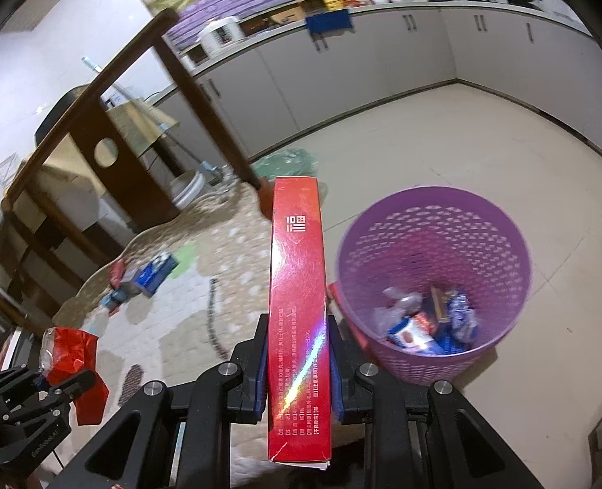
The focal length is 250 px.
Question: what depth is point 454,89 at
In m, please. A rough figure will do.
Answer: 1.38 meters.

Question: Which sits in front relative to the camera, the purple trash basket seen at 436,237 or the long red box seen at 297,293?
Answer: The long red box.

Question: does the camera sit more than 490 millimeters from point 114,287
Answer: No.

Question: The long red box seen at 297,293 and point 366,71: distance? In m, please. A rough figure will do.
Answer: 1.78 meters.

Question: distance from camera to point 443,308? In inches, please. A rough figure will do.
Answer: 13 inches.

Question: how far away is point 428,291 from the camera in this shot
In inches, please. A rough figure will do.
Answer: 15 inches.

